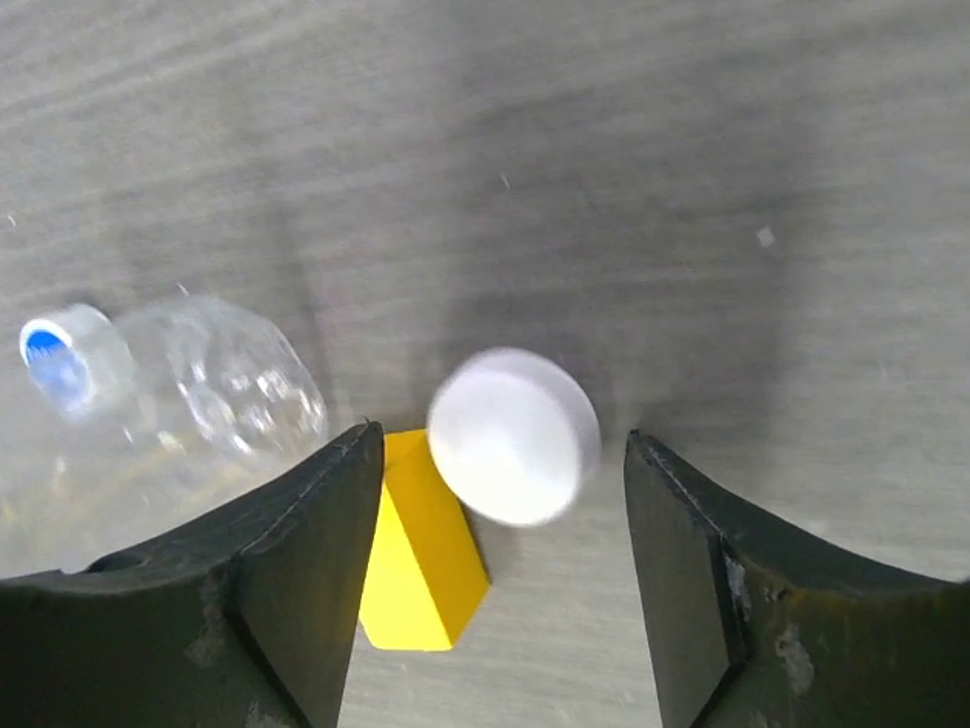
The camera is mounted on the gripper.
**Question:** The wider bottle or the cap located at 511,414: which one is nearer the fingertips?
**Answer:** The cap.

